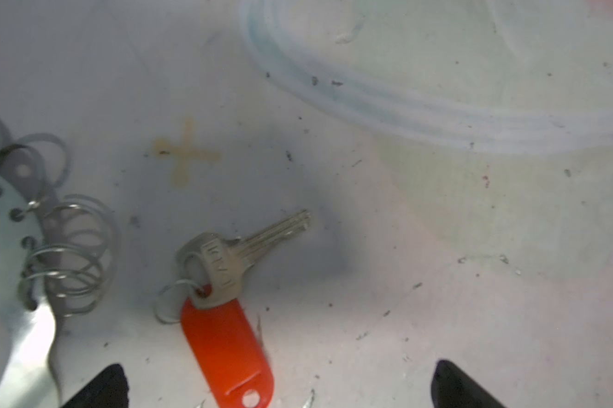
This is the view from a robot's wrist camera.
If you pan a magnifier downward starting at the photo's top edge, which of the silver key blade or the red tag @ <222, 340> does it pass over first?
the silver key blade
When a scanner sweeps this picture from top to bottom, does it reach the silver key blade earlier than the red tag @ <222, 340>?
yes
